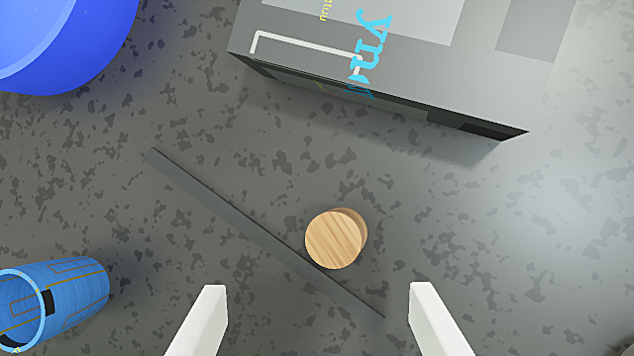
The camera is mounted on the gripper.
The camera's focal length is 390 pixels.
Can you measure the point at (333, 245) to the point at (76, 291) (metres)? 0.140 meters
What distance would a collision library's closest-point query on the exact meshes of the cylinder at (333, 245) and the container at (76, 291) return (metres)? 0.127 meters
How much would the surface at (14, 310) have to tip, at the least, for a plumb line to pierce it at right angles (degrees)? 88°
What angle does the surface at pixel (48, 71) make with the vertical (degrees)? 1°
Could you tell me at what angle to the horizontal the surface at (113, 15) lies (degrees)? 88°
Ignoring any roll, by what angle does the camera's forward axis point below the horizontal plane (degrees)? 77°
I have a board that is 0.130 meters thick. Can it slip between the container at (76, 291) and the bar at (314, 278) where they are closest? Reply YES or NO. NO
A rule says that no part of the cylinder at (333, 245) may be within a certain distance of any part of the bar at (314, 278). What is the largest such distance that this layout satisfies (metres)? 0.009 meters
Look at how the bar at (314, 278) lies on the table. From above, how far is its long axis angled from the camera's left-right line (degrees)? 33°
